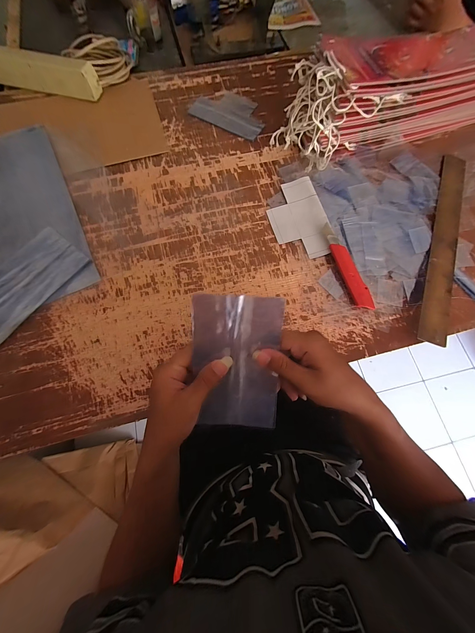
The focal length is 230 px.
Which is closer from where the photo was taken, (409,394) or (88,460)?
(88,460)

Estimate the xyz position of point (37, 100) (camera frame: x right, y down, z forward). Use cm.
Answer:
(-44.4, -48.1, 51.5)

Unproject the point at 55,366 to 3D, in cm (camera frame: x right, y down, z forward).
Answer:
(-29.7, 8.1, 37.8)

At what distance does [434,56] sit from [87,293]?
0.77m

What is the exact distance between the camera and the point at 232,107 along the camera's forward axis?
0.53 meters

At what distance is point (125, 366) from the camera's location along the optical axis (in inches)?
15.01

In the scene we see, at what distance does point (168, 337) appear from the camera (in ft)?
1.30

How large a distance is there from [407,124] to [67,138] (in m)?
0.71

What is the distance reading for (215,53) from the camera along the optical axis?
0.57 meters

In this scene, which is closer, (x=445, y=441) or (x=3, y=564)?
(x=3, y=564)

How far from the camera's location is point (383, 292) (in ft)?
1.37

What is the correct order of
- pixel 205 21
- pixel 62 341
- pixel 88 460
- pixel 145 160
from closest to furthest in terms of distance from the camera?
pixel 62 341 → pixel 145 160 → pixel 205 21 → pixel 88 460

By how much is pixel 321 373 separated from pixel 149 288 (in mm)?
317

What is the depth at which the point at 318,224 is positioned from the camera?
0.44 meters

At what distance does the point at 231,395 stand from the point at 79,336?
0.28 meters

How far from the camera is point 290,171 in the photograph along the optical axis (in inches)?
19.19

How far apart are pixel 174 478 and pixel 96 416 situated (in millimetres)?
155

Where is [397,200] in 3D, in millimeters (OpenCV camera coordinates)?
(314, -229, 454)

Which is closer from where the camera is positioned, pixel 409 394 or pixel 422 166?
pixel 422 166

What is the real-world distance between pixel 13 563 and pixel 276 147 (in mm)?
1229

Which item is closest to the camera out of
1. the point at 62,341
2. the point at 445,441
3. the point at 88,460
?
the point at 62,341

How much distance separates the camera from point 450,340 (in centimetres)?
132.9

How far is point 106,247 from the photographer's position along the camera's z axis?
434mm
